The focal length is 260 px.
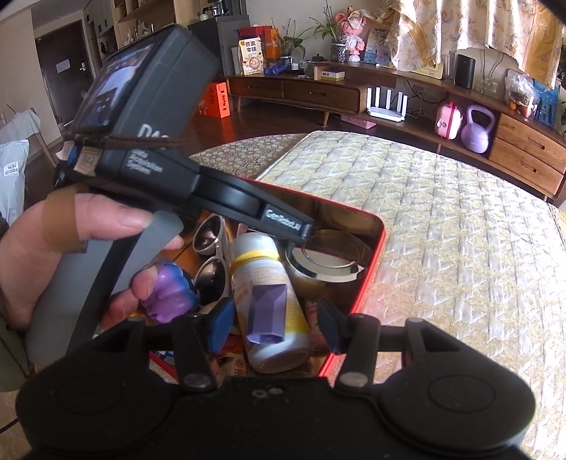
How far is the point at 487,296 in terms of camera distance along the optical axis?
20.9cm

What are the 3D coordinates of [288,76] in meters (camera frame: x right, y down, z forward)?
(0.042, -1.095, 1.660)

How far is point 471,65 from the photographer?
1.035 metres

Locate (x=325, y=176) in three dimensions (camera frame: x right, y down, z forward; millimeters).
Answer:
(61, -77, 375)

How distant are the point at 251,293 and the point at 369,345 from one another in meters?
0.116

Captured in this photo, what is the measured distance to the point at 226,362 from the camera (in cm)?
16.0

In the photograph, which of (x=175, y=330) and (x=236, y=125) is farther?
(x=236, y=125)

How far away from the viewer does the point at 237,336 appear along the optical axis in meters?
0.179

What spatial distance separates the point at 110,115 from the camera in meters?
0.075

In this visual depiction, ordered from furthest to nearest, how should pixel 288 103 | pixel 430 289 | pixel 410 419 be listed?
pixel 288 103, pixel 430 289, pixel 410 419

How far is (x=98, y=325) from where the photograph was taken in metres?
0.116

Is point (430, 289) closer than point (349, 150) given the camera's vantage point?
Yes

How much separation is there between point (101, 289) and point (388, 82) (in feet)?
5.817

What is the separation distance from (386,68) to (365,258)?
1.668m

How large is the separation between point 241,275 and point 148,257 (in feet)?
0.240

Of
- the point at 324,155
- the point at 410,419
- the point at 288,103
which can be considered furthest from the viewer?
the point at 288,103

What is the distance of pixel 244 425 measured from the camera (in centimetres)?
4.1

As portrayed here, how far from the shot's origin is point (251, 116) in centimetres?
198.5

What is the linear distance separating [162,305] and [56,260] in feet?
0.316

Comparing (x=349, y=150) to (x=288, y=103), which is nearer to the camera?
(x=349, y=150)

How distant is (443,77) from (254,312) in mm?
1811

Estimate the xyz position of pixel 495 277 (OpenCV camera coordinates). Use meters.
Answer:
(0.241, 0.050, 0.225)

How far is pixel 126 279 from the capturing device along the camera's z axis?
0.128 m
